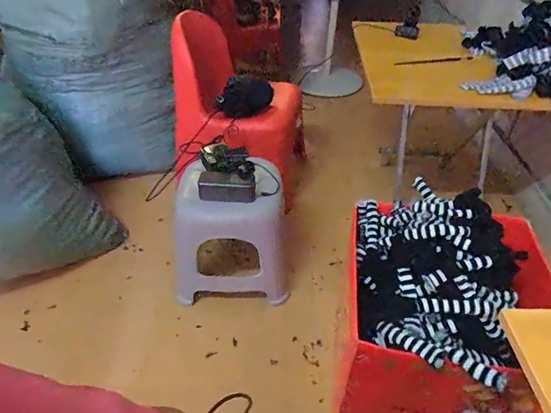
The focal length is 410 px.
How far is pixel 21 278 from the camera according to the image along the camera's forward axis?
120.3 cm

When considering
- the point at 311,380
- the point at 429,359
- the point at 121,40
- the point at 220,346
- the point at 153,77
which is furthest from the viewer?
the point at 153,77

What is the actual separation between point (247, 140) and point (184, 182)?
0.391m

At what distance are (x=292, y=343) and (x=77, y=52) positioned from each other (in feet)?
3.935

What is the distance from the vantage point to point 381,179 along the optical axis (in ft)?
5.440

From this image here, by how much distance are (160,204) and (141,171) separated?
0.342 m

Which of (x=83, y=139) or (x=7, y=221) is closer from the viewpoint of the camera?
(x=7, y=221)

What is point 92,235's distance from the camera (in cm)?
129.3

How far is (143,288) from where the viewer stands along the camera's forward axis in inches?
49.28

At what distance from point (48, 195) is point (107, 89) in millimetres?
504

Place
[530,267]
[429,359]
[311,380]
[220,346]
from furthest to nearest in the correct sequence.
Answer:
[220,346] > [311,380] > [530,267] > [429,359]

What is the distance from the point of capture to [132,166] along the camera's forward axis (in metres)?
1.719

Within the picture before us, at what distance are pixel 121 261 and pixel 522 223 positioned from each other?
112.7 centimetres

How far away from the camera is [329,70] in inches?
93.38

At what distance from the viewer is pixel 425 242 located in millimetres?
752

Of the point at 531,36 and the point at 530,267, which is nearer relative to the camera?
the point at 530,267

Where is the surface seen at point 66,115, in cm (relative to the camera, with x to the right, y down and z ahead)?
(-81.8, -35.6, 160.0)

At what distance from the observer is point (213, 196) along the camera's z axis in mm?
1010

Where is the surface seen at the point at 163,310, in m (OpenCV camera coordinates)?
(-0.321, 0.298, 1.178)

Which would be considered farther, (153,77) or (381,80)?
(153,77)

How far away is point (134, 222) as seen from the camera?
1.518 m

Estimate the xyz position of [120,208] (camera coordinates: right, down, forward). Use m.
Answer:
(-0.601, 0.009, 1.581)

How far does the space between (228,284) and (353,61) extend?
168.8cm
